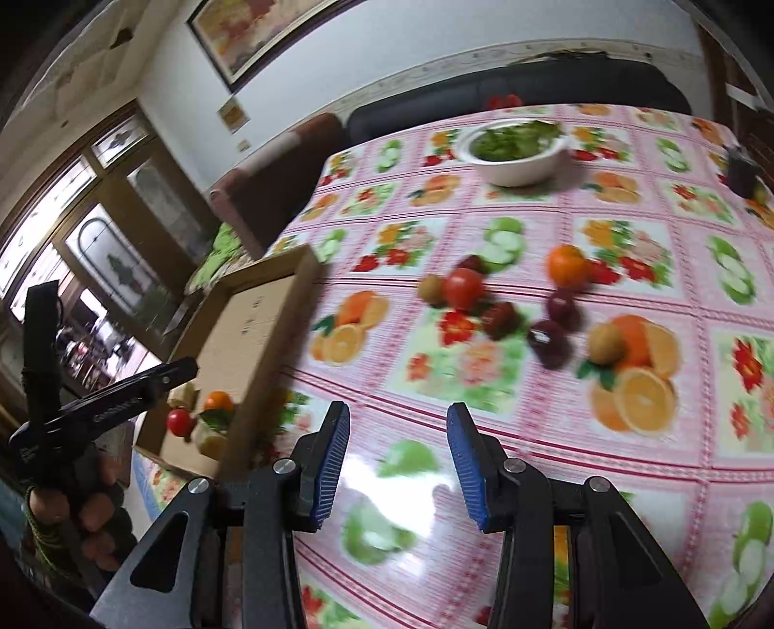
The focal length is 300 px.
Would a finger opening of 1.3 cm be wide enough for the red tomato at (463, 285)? no
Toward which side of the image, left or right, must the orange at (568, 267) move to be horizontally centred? left
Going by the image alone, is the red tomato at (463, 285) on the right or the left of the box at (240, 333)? right
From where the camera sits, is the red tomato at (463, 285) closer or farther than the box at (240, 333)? closer
